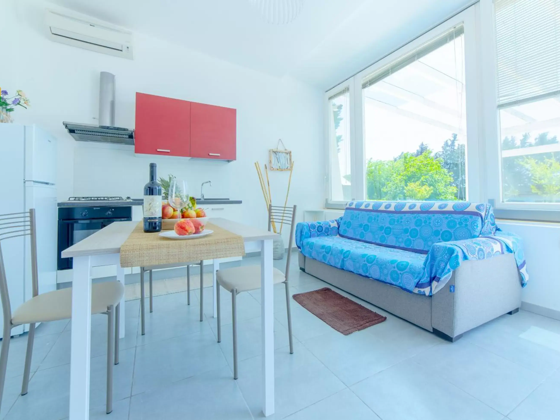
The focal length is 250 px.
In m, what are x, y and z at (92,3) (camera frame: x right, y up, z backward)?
(-1.95, 2.17, -2.75)

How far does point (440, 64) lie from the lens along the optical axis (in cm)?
281

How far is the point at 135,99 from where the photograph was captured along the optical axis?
3.25m

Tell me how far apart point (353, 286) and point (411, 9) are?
2.96 m

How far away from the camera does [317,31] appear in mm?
3040

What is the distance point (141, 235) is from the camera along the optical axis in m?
1.18

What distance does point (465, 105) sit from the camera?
8.38ft

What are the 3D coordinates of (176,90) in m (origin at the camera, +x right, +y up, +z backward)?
(-1.40, 1.63, -3.53)

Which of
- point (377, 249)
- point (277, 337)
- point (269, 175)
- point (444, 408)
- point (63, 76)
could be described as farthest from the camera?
point (269, 175)

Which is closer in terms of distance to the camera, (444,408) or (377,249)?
(444,408)

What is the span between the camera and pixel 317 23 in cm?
291

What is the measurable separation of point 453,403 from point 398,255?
1.18 meters

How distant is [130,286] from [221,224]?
1.89 metres

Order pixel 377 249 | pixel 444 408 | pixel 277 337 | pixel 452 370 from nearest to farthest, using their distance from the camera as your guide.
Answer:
pixel 444 408, pixel 452 370, pixel 277 337, pixel 377 249

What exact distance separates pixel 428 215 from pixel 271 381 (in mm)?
2083

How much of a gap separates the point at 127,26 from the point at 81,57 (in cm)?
65

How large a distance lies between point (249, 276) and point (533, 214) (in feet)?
7.95

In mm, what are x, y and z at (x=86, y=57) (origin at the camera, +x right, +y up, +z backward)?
(-2250, 1786, -3064)

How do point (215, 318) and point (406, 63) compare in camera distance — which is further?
point (406, 63)

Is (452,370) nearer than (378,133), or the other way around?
(452,370)

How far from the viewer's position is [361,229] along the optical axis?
9.87ft

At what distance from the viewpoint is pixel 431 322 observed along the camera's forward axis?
5.61ft

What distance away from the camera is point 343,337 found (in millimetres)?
1736
